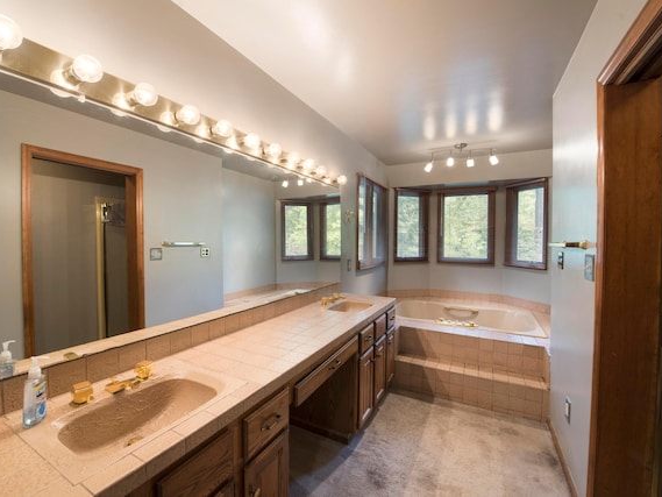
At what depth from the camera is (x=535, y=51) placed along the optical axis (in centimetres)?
171

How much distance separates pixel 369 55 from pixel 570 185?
1.42 m

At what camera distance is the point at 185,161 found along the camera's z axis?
1488mm

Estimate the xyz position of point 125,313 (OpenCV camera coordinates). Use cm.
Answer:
(-90, 28, 126)

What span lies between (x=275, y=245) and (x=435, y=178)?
2.68m

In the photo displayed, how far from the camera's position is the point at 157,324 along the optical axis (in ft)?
4.46

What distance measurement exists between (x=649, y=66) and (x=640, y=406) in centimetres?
131

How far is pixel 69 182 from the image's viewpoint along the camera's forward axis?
111 centimetres

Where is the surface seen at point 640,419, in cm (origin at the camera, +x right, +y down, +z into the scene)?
(124, 69, 118)

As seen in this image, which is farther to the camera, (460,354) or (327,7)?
(460,354)

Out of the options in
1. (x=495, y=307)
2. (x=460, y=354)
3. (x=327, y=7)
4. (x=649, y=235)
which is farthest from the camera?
(x=495, y=307)

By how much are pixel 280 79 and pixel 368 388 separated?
2.29 metres

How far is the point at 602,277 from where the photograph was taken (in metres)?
1.22

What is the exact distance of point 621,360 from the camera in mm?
1206

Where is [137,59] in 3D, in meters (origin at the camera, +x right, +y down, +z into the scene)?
(-0.83, -0.81, 1.25)

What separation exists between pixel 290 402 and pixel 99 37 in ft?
5.45

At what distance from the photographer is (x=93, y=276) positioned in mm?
1221

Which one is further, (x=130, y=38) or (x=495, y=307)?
(x=495, y=307)

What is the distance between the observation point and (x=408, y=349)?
9.78ft

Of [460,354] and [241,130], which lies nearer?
[241,130]

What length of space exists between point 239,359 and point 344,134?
2464 millimetres

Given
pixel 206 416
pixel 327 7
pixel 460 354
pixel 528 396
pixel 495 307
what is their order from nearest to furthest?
pixel 206 416 < pixel 327 7 < pixel 528 396 < pixel 460 354 < pixel 495 307

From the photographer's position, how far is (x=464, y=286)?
412 centimetres
